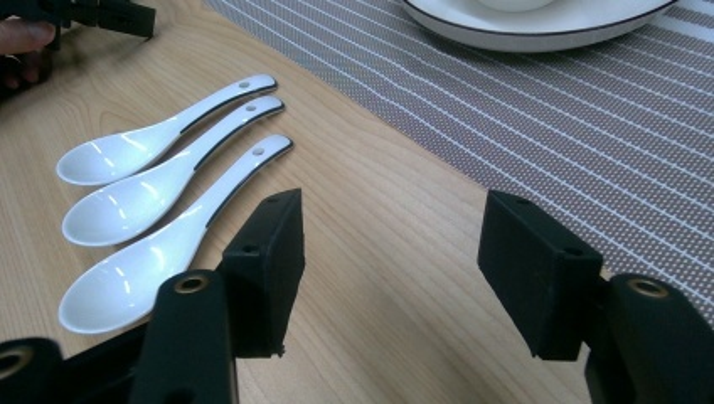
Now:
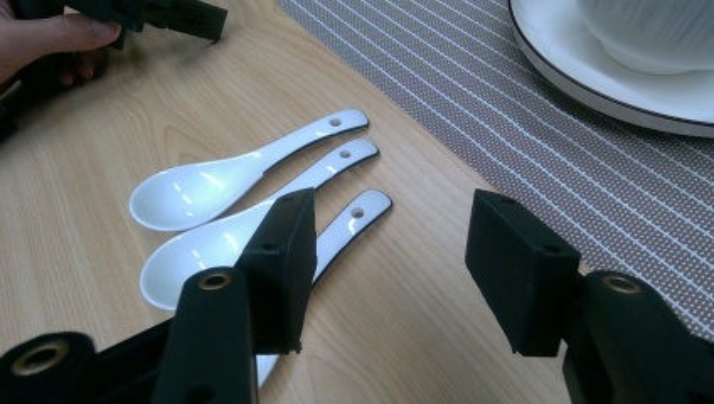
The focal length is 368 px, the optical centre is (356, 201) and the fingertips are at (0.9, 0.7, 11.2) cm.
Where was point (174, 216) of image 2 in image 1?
[98, 175]
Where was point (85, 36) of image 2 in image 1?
[22, 39]
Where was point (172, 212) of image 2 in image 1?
[96, 173]
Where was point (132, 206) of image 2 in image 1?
[59, 168]
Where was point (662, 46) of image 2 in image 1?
out of view
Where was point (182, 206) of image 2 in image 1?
[106, 168]
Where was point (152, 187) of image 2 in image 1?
[79, 153]
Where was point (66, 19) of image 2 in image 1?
[4, 24]
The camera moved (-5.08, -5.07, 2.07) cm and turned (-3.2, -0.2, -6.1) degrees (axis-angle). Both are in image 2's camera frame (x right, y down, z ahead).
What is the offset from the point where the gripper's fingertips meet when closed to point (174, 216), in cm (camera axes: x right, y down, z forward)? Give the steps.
In image 1: (98, 175)
Lens distortion: small
With the camera's turn undone = (98, 175) rotated by (3.2, 0.2, 6.1) degrees = (103, 127)
Disparity in y = 127 − 216 = -89 px
Pixels from centre = 127 − 201 = -74 px
Depth = (focal length × move down − pixels from centre × move ahead) / disparity = (368 × (-5.07) − (-74) × 2.07) / (-89) = (-1865.76 − (-153.18)) / (-89) = -1712.58 / (-89) = 19.2 cm
Right of the camera = (x − centre x) × depth / focal length = (174 − 356) × 19.2 / 368 = -9.5 cm
Down from the camera = (y − centre y) × depth / focal length = (216 − 201) × 19.2 / 368 = 0.8 cm
From the fingertips = (right, down, depth) − fingertips = (-9.5, 0.8, 19.2) − (0.9, 0.7, 11.2) = (-10.4, 0.1, 8.0) cm
Would the fingertips close on that exact spot? no
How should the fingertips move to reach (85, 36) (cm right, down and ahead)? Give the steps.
In image 1: (22, 39)
Lens distortion: small
With the camera's turn undone = (22, 39) rotated by (3.2, 0.2, 6.1) degrees = (35, -21)
Disparity in y = -21 − 36 = -57 px
Pixels from centre = -21 − 201 = -222 px
Depth = (focal length × move down − pixels from centre × move ahead) / disparity = (368 × (-5.07) − (-222) × 2.07) / (-57) = (-1865.76 − (-459.54)) / (-57) = -1406.22 / (-57) = 24.7 cm
Right of the camera ≈ -18.5 cm
Down from the camera ≈ -11.3 cm
From the fingertips = (right, down, depth) − fingertips = (-18.5, -11.3, 24.7) − (0.9, 0.7, 11.2) = (-19.4, -12.0, 13.5) cm
Would the fingertips close on that exact spot? no
